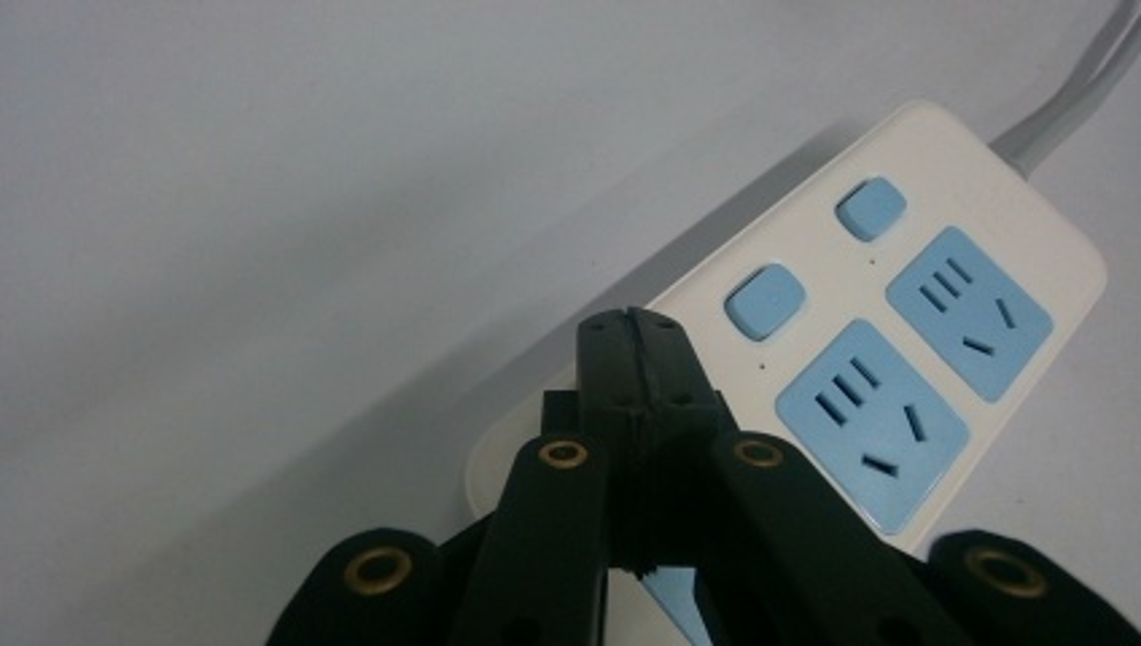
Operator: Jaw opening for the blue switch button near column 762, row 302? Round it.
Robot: 1 centimeter
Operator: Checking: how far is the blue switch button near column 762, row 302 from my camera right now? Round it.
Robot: 13 centimeters
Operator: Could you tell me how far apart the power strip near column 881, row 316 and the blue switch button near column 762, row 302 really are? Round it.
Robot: 3 centimeters
